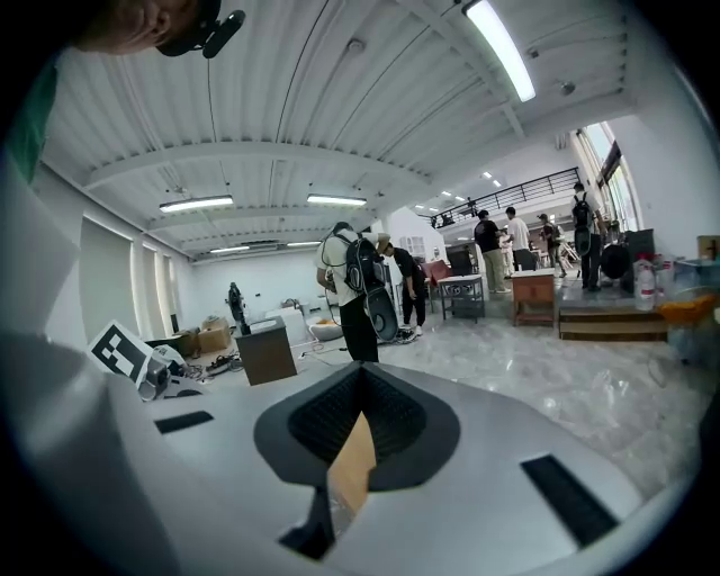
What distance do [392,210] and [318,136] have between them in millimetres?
2962

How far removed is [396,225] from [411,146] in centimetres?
288.3

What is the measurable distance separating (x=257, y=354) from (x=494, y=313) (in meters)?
3.71

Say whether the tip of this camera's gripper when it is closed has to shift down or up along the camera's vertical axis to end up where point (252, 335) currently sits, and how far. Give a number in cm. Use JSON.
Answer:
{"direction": "down", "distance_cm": 49.3}

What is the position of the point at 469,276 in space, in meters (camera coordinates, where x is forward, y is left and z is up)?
(3.052, -2.117, 0.070)

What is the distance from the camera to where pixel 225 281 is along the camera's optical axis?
477.2 centimetres

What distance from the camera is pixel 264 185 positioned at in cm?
266.3

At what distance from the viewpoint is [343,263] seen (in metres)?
1.41

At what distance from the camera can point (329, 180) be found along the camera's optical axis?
3034mm

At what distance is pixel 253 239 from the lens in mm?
4801

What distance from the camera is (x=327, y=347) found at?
298.1 centimetres

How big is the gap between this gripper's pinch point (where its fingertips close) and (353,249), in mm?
1309

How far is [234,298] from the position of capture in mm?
4495

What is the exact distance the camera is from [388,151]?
2369 millimetres

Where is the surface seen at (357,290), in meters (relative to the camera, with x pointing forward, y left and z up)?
(1.398, 0.046, -0.091)

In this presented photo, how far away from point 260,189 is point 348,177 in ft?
5.64

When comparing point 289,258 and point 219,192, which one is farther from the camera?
point 289,258

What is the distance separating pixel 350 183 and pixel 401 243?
8.397 feet

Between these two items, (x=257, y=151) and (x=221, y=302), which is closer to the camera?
(x=257, y=151)

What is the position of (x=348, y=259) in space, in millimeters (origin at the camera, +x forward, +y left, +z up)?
(1390, 120, 169)

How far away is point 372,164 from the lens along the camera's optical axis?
8.312 ft

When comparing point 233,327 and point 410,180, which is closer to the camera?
point 410,180

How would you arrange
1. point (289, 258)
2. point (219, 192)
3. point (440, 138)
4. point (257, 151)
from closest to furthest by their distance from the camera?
point (257, 151), point (440, 138), point (219, 192), point (289, 258)

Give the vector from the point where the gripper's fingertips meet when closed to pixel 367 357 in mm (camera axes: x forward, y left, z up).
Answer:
(1382, -49, -663)

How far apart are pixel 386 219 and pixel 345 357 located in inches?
148.77

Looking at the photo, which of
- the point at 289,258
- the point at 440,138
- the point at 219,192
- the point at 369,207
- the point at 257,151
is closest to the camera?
the point at 257,151

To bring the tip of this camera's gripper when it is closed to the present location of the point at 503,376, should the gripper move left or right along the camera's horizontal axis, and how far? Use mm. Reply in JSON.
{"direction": "right", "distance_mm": 1370}
